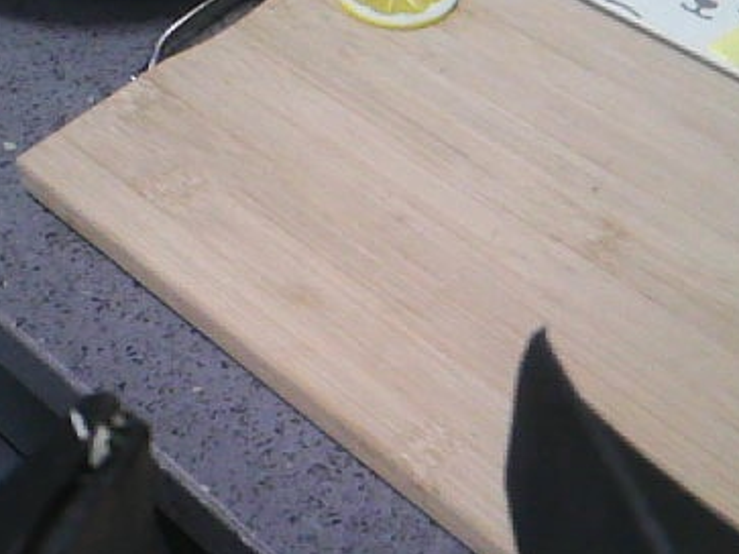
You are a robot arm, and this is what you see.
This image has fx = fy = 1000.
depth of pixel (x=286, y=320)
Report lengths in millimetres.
340 millimetres
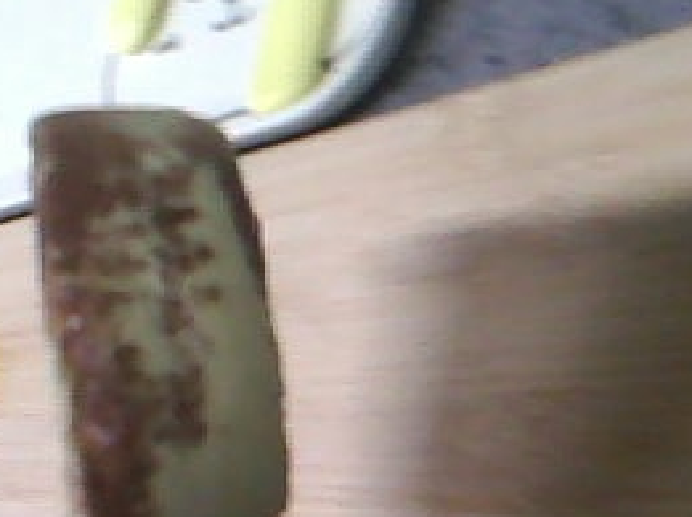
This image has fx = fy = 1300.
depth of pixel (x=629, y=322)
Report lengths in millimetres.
237 millimetres
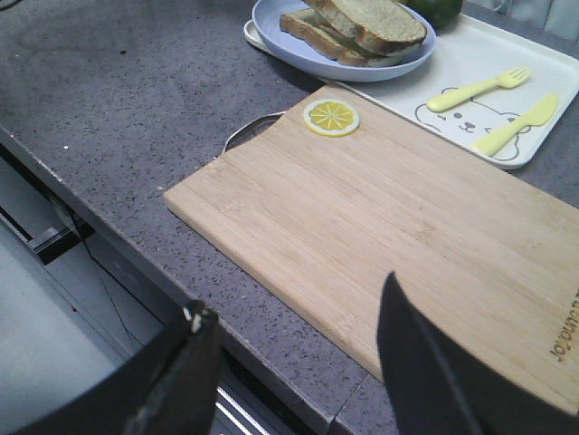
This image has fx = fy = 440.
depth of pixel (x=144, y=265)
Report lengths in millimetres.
365 millimetres
